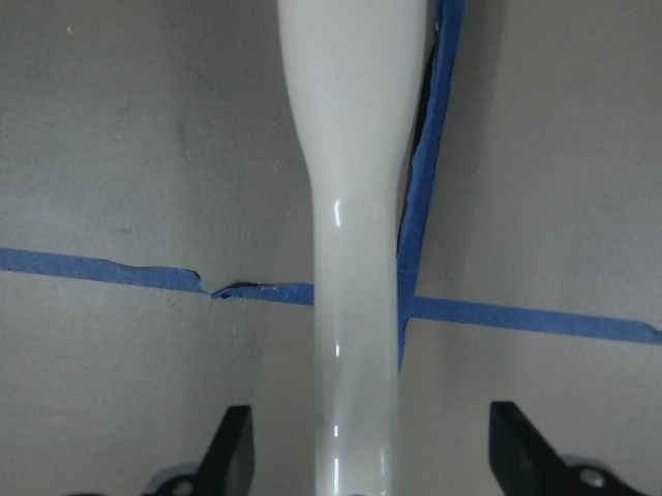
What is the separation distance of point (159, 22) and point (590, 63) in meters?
0.152

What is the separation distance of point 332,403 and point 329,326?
19 mm

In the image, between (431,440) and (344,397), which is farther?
(431,440)

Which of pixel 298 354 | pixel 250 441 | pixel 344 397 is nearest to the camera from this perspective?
pixel 344 397

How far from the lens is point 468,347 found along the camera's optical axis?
20.5 cm

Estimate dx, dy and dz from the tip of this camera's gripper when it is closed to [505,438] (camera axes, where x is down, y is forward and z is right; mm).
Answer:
(-3, -22, 38)

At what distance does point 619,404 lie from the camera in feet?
0.697

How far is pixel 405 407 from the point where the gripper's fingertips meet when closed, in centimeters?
6.0

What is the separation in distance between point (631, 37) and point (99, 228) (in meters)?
0.210

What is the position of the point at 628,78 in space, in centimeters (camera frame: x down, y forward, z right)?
(-6.1, 17.0, 10.5)

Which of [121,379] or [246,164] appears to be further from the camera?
[121,379]

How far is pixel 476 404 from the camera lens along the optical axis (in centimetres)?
21.4

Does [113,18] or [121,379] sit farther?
[121,379]

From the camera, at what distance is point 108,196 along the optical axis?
189 millimetres

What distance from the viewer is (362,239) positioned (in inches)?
4.92

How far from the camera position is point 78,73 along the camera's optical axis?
174 mm

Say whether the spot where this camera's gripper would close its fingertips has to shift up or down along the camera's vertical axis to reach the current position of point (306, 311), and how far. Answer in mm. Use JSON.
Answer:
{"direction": "up", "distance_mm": 32}

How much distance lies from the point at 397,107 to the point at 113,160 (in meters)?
0.118

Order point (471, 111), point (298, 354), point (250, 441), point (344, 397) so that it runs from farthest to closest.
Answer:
point (298, 354)
point (471, 111)
point (250, 441)
point (344, 397)

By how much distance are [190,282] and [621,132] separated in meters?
0.176

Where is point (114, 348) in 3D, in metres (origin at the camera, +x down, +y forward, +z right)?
(0.043, 0.210, -0.095)

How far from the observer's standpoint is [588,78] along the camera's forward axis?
0.170 m

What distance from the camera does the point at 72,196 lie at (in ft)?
0.620

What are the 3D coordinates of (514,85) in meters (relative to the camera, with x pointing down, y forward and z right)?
(-0.059, 0.171, 0.065)

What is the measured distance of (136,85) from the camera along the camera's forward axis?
0.175 meters

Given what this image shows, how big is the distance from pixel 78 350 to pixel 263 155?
4.77 inches

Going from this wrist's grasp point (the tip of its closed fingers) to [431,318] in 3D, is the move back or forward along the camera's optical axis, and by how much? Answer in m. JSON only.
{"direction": "forward", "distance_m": 0.040}
